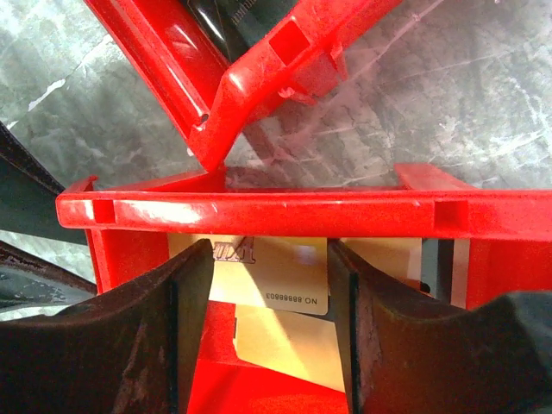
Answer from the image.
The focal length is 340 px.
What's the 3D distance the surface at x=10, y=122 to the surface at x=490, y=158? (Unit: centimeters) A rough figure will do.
25

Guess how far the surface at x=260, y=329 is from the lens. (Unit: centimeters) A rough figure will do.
16

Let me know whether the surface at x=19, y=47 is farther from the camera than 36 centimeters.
no

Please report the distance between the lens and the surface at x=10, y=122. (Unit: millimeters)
191

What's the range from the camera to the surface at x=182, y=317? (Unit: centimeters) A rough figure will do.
8

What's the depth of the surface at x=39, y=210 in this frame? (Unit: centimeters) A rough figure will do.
16

